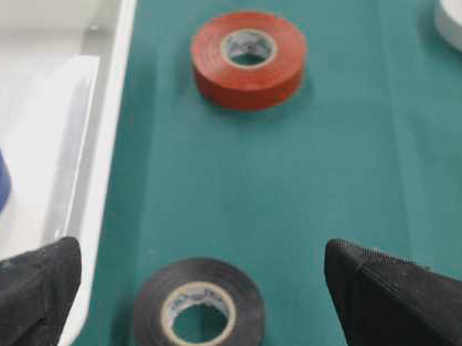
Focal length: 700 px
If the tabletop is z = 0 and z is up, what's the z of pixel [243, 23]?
1.8 cm.
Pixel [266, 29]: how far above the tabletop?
1.9 cm.
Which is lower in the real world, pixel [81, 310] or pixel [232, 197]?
Pixel [232, 197].
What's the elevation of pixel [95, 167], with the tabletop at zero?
4.0 cm.
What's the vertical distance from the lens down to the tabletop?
33.2 cm.
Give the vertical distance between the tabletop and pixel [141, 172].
0.0 cm.
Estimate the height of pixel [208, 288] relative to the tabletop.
1.9 cm.
